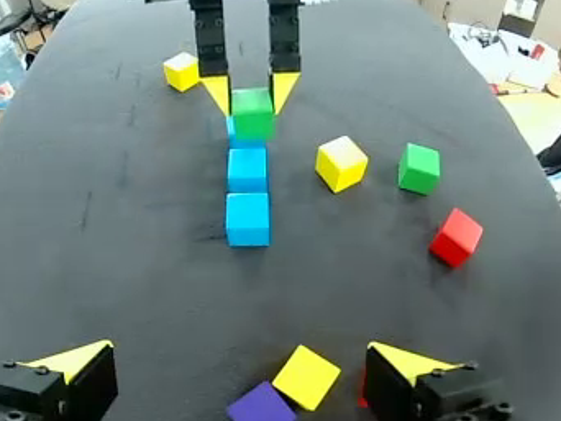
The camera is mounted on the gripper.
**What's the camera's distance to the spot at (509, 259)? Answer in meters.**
about 0.265 m

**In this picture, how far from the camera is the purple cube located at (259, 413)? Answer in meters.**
about 0.173 m

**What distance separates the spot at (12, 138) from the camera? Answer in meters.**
about 0.329 m

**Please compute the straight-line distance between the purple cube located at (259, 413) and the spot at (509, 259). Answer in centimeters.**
about 25.1 cm

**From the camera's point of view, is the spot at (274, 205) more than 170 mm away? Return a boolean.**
true

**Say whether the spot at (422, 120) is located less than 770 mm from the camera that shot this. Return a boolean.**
true

